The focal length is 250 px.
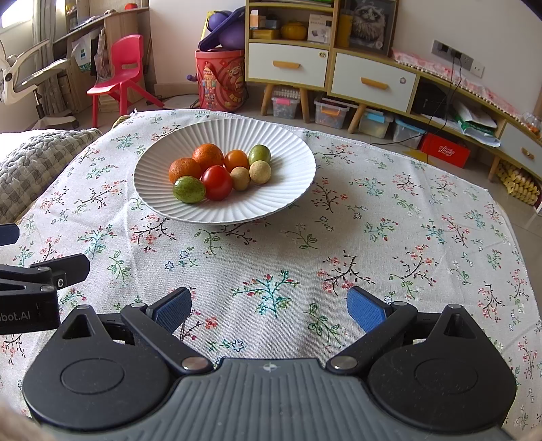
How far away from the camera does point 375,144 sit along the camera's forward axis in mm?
1051

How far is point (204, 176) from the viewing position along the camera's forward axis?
25.2 cm

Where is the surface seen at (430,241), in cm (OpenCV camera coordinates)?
(19.6, 1.3, 26.0)

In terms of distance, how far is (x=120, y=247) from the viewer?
229mm

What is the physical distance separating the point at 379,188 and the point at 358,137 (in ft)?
2.964

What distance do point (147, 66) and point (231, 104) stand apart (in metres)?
0.804

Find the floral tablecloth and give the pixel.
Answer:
[372,244]

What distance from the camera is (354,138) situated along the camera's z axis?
3.546 feet

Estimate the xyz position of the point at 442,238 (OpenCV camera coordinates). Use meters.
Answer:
(0.220, 0.011, 0.265)

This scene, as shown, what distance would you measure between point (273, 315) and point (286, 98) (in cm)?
113.9

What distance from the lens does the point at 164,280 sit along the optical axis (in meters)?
0.212

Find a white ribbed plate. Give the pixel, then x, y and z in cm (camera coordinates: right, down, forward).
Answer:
[159, 189], at (-11.8, -4.4, 25.0)

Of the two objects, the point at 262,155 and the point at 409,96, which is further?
the point at 409,96

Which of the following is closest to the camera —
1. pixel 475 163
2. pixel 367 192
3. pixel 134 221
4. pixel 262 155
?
pixel 134 221

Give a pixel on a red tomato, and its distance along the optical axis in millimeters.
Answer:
(216, 182), 252 millimeters

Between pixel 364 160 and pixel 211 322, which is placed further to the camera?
pixel 364 160

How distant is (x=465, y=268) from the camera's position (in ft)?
0.773

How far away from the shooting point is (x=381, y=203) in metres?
0.300

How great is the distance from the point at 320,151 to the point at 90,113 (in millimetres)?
1776

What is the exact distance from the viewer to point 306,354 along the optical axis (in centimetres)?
17.3
